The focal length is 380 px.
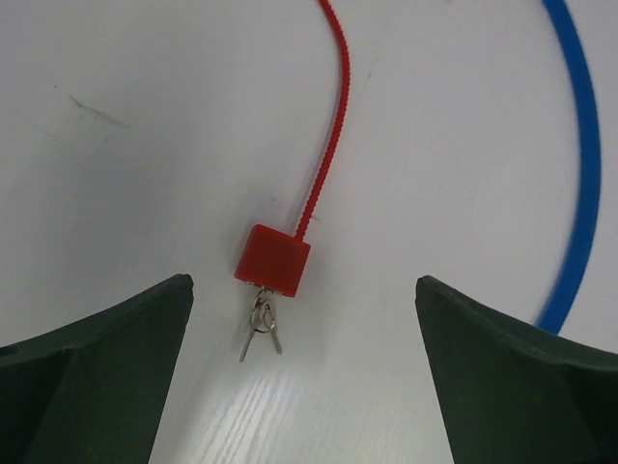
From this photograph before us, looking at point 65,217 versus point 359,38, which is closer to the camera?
point 65,217

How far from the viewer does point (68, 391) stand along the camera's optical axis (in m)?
0.075

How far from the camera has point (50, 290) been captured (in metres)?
0.182

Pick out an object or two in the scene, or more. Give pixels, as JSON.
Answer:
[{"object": "red cable lock", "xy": [272, 259]}]

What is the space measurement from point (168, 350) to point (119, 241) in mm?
91

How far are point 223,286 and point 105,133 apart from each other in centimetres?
10.3

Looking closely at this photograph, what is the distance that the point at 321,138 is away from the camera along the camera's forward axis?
0.235m

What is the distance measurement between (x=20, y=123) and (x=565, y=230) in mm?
360

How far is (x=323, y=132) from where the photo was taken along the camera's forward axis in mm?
236

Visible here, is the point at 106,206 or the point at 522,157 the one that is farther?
the point at 522,157

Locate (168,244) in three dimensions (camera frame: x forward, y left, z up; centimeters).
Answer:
(20.0, 7.6, -0.4)

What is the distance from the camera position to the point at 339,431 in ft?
0.703

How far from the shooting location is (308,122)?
23.4cm

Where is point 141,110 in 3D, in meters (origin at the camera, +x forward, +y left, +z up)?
(0.206, 0.094, 0.070)

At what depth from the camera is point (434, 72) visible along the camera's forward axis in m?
0.269

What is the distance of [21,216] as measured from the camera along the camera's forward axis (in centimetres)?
18.3

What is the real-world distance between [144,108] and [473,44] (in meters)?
0.243

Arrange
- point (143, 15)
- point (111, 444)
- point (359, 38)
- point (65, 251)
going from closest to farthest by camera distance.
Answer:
point (111, 444) < point (65, 251) < point (143, 15) < point (359, 38)
